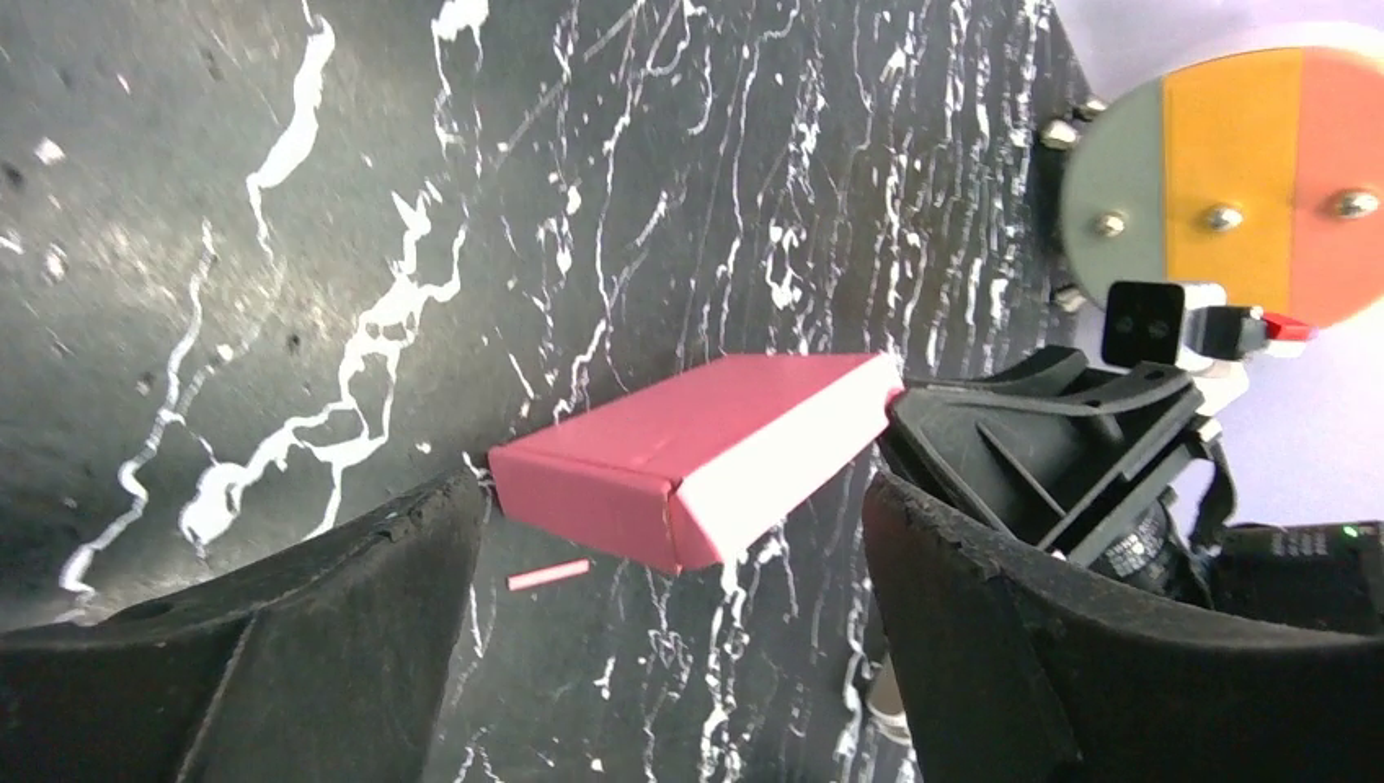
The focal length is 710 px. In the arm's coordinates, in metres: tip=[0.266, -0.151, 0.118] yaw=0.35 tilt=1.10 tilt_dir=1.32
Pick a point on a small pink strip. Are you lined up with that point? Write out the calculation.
Small pink strip: at (560, 571)
Spot straight below the gripper: (427, 444)
Offset right in the picture: about 0.051 m
Offset up in the picture: about -0.050 m
Picture right, in the arm's axes = (cos(yaw), sin(yaw)) = (cos(0.35), sin(0.35)) = (0.939, 0.343)
Picture up, in the arm's axes = (-sin(yaw), cos(yaw)) = (-0.343, 0.939)
Move = offset right * picture right + offset up * picture up = 0.051 * (0.939, 0.343) + (-0.050) * (-0.343, 0.939) = (0.065, -0.029) m
Goal = tip + move = (0.266, -0.151) + (0.065, -0.029) = (0.331, -0.180) m
Length of the move = sqrt(0.065^2 + (-0.029)^2) = 0.071 m
Lined up (within 0.02 m)? 0.071 >= 0.02, so no
